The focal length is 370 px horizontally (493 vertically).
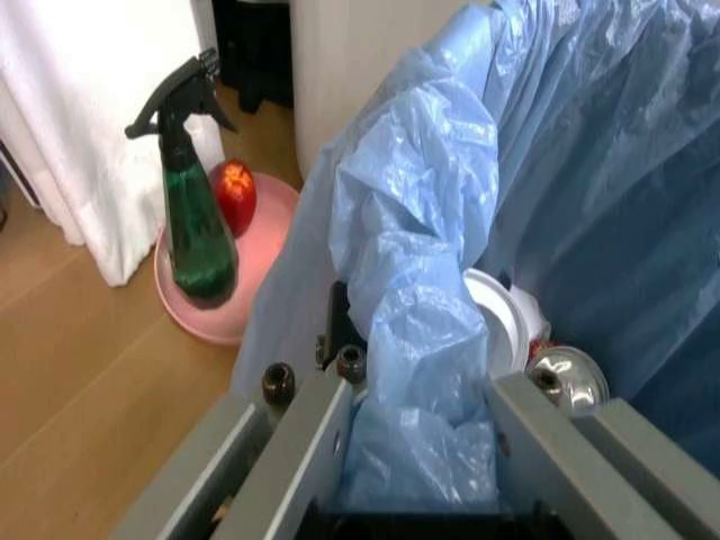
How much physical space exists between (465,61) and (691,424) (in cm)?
21.3

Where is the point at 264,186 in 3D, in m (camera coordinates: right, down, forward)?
(-0.137, -0.093, 0.533)

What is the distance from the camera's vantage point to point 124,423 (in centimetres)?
39.4

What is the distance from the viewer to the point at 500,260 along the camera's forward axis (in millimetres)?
257

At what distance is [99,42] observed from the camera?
0.337m

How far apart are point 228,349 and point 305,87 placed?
0.865 ft

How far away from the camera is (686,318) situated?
200 millimetres

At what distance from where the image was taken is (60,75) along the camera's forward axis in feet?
1.066

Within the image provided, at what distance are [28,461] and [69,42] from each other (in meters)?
0.311

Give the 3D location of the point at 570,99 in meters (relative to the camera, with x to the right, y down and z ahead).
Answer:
(0.108, -0.065, 0.185)

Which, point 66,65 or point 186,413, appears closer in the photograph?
point 66,65

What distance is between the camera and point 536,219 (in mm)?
235

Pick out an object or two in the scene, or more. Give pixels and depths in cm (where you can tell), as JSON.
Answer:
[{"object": "green spray bottle", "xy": [195, 225], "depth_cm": 38.6}, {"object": "white disc", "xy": [497, 321], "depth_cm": 21.5}, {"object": "pink dish", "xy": [252, 294]}, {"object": "crinkled light-blue bag", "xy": [540, 169], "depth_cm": 21.4}]

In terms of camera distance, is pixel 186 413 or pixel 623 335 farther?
pixel 186 413

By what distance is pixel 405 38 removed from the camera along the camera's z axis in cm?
34.9

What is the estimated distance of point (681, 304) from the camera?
0.658 feet

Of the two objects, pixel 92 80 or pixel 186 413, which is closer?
pixel 92 80

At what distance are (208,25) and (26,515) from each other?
536mm
